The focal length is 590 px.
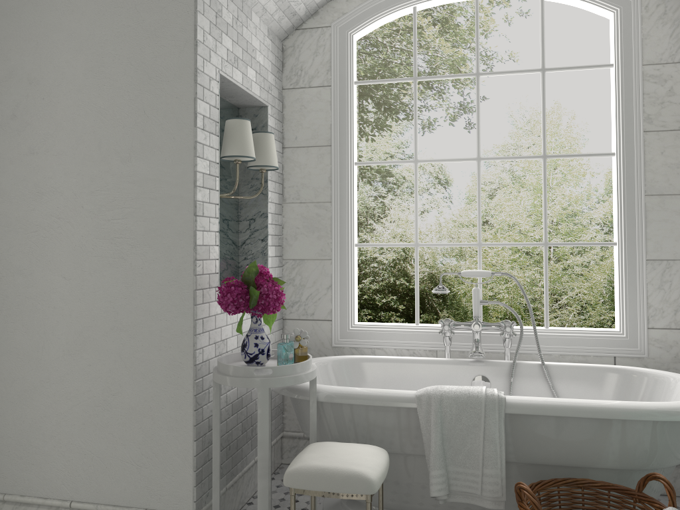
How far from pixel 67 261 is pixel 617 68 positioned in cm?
314

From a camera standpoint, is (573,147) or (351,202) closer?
(351,202)

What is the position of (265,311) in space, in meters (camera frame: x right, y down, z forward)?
(-0.32, 0.35, 2.52)

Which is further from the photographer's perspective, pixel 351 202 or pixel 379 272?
pixel 379 272

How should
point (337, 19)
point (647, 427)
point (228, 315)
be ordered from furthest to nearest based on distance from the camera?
point (337, 19) > point (228, 315) > point (647, 427)

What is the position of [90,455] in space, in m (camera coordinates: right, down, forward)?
(-1.16, 1.05, 2.73)

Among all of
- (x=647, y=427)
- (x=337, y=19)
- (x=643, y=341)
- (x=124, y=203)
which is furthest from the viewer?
(x=337, y=19)

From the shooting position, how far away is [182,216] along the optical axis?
8.74 feet

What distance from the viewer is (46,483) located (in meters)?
2.78

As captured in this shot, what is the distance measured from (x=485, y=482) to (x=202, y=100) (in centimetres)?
206

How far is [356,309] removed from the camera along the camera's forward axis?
3.78 m

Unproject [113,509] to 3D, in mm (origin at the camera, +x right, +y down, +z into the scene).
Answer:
(-1034, 1275, 2684)

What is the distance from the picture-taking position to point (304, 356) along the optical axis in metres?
8.26

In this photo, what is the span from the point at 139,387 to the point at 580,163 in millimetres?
7183

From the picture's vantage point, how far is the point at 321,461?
2176 mm

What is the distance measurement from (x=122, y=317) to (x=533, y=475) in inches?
76.8

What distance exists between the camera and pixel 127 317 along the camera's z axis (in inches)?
107

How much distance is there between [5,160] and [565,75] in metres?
7.48

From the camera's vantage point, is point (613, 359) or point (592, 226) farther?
point (592, 226)

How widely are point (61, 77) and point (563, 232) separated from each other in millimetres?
7064

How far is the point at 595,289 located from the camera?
8136 mm

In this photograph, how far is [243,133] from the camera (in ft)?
9.78

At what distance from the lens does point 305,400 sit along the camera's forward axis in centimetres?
275
